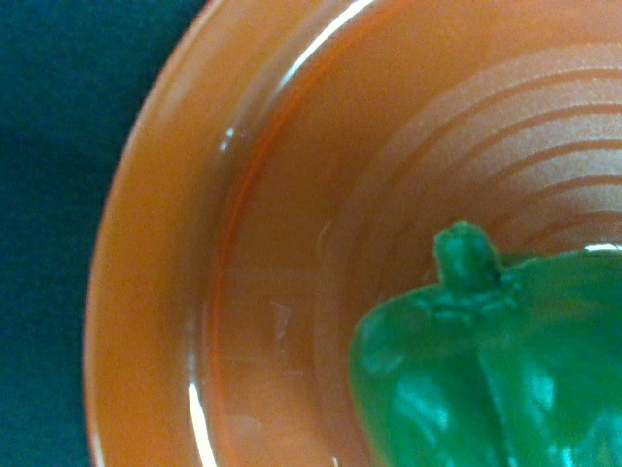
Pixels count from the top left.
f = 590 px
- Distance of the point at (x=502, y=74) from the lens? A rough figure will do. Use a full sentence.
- The z-distance from the camera to the point at (x=502, y=74) is 114 millimeters.
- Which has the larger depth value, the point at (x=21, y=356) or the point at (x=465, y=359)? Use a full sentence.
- Of the point at (x=21, y=356) and the point at (x=465, y=359), the more distant from the viewpoint is the point at (x=21, y=356).
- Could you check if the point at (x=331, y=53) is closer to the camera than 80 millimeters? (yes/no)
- no
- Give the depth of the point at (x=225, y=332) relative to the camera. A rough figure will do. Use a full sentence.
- The point at (x=225, y=332) lies at roughly 115 millimeters from the camera.
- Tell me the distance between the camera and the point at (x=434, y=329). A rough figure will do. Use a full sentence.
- The point at (x=434, y=329) is at a depth of 84 millimeters.
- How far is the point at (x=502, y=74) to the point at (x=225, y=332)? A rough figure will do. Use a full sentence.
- The actual distance between the point at (x=502, y=74) and the point at (x=225, y=332) is close to 73 millimeters.
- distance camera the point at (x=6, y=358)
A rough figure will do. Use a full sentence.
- Seen from the camera, the point at (x=6, y=358) lies at a depth of 117 millimeters.
